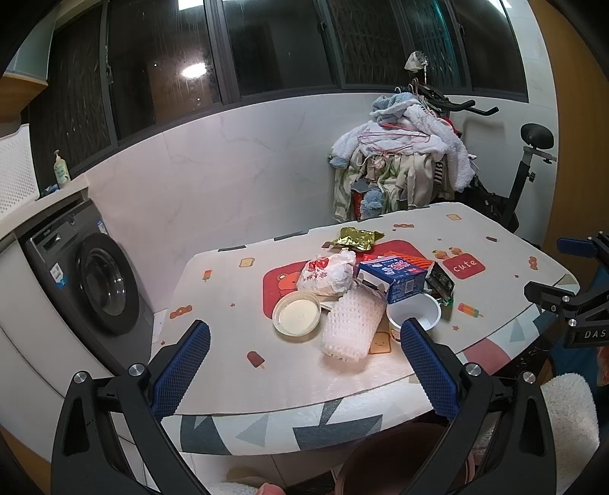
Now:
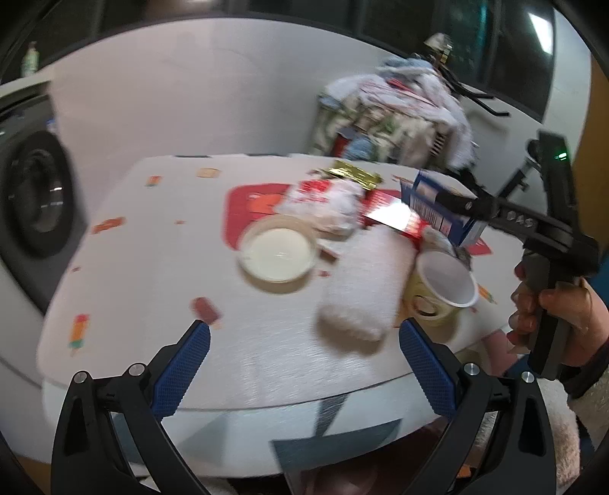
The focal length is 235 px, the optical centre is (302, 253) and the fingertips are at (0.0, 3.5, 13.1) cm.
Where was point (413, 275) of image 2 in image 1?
[385, 315]
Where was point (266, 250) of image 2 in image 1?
[290, 316]
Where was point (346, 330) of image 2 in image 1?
[339, 358]
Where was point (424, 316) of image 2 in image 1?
[400, 342]
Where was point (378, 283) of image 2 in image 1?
[356, 326]
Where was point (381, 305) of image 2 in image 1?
[359, 339]
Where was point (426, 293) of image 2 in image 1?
[394, 327]
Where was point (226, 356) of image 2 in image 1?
[267, 383]
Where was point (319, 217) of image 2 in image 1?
[321, 288]
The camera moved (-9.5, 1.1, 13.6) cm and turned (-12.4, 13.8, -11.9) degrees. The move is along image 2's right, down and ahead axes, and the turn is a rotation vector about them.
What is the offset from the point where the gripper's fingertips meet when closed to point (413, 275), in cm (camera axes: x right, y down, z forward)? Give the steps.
Same point in image 1: (385, 315)
Lens distortion: small
With the camera's turn undone = (385, 315) rotated by (12.4, -13.8, 11.9) degrees = (316, 270)
Parallax in x = 316 - 413 = -97 px
Pixels from centre = 316 - 302 = 14 px
Depth = (focal length * move right - pixels from centre * move ahead) / parallax = (235 * (-9.5) - 14 * 13.6) / (-97) = (-2232.5 - 190.4) / (-97) = -2422.9 / (-97) = 25.0 cm
Right of the camera ~ 12.9 cm
Down from the camera ~ 2.6 cm
From the fingertips = (right, down, depth) - fingertips = (12.9, 2.6, 25.0) - (0.0, 3.5, 13.1) = (12.9, -0.9, 11.9) cm
Between the fingers? no
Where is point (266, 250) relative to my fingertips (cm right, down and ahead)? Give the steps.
Same point in image 1: (290, 316)
Lens distortion: small
With the camera's turn undone = (290, 316) rotated by (12.4, -13.8, 11.9) degrees = (225, 256)
Parallax in x = 225 - 266 = -41 px
Pixels from centre = 225 - 302 = -77 px
Depth = (focal length * move right - pixels from centre * move ahead) / parallax = (235 * (-9.5) - (-77) * 13.6) / (-41) = (-2232.5 - (-1047.2)) / (-41) = -1185.3 / (-41) = 28.9 cm
Right of the camera = (x - centre x) * depth / focal length = (266 - 302) * 28.9 / 235 = -4.4 cm
Down from the camera = (y - centre y) * depth / focal length = (250 - 253) * 28.9 / 235 = -0.4 cm
From the fingertips = (right, down, depth) - fingertips = (-4.4, -0.4, 28.9) - (0.0, 3.5, 13.1) = (-4.4, -3.9, 15.8) cm
Between the fingers? no
